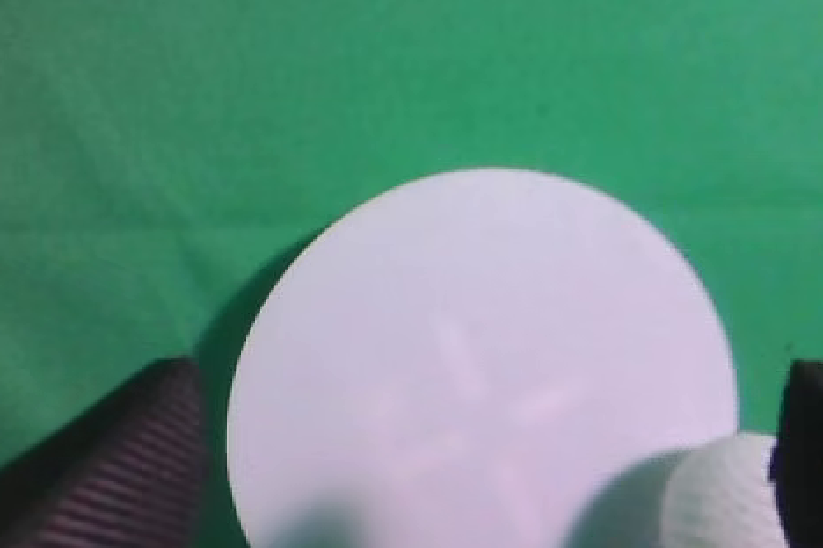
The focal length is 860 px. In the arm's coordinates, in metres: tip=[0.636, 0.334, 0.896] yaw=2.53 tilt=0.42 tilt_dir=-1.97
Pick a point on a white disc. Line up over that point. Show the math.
White disc: pixel (477, 367)
Spot straight below the gripper: (524, 349)
Gap right in the picture ≈ -0.010 m
Gap up in the picture ≈ -0.005 m
Picture right, in the arm's axes = (cos(yaw), sin(yaw)) = (cos(2.53), sin(2.53)) = (-0.819, 0.574)
Picture up, in the arm's axes = (-sin(yaw), cos(yaw)) = (-0.574, -0.819)
Move = gap right × picture right + gap up × picture up = -0.010 × (-0.819, 0.574) + (-0.005) × (-0.574, -0.819) = (0.011, -0.002) m
Target = tip + move = (0.636, 0.334) + (0.011, -0.002) = (0.647, 0.332) m
Length of the move = √(0.011² + (-0.002)²) = 0.011 m
Lined up to begin with (within 0.02 m)? 0.011 < 0.02, so yes
